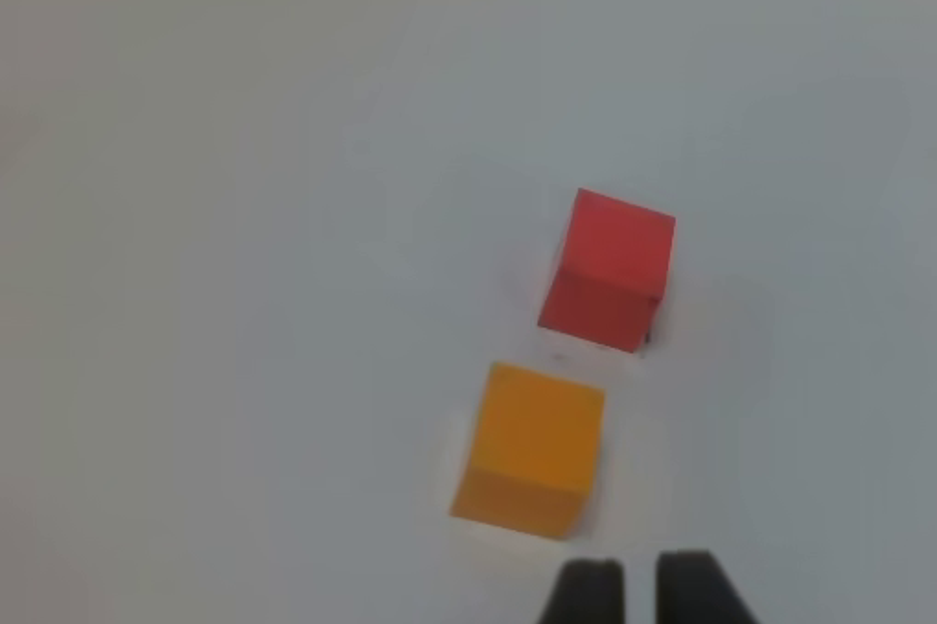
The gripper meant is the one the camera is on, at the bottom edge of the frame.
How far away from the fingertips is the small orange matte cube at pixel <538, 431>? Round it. The small orange matte cube at pixel <538, 431> is 24 cm away.
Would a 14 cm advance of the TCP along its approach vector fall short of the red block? Yep
